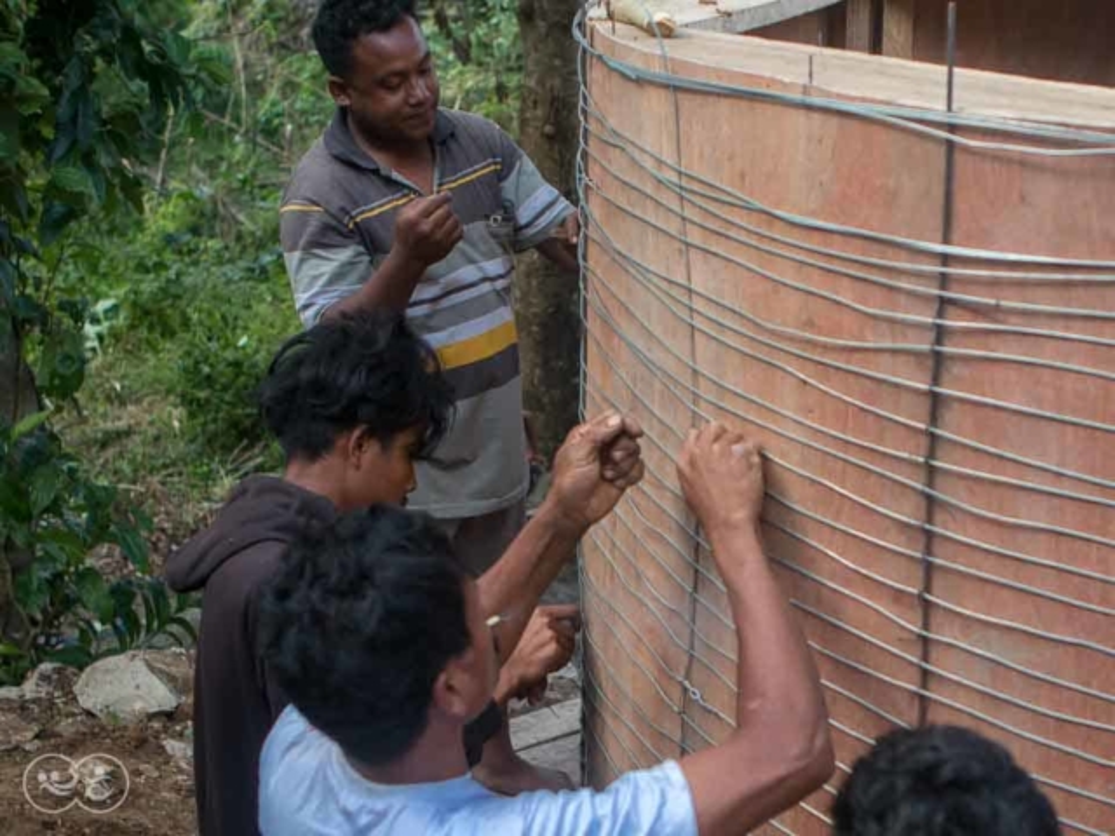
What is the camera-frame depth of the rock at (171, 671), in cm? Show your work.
Edge pixels: (180, 648), (180, 701)
Real size parallel to the image plane ≈ 13.7 cm
Size in the image = 701 − 648 = 53 px
Focal length ≈ 1710 px
Distance from the camera = focal length × real size / size in the image = 1710 × 13.7 / 53 = 442.0 cm
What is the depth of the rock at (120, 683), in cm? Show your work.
Edge pixels: (72, 690), (177, 690)
Real size parallel to the image plane ≈ 25.5 cm
Size in the image = 177 − 72 = 105 px
Distance from the camera = focal length × real size / size in the image = 1710 × 25.5 / 105 = 415.3 cm
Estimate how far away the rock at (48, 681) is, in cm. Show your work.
Edge pixels: (21, 683), (75, 678)
Real size parallel to the image plane ≈ 13.6 cm
Size in the image = √((75 − 21)² + (683 − 678)²) = 54 px
Distance from the camera = focal length × real size / size in the image = 1710 × 13.6 / 54 = 430.7 cm
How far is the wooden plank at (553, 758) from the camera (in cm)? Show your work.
Edge pixels: (516, 747), (580, 747)
Real size parallel to the image plane ≈ 13.6 cm
Size in the image = 580 − 516 = 64 px
Distance from the camera = focal length × real size / size in the image = 1710 × 13.6 / 64 = 363.4 cm
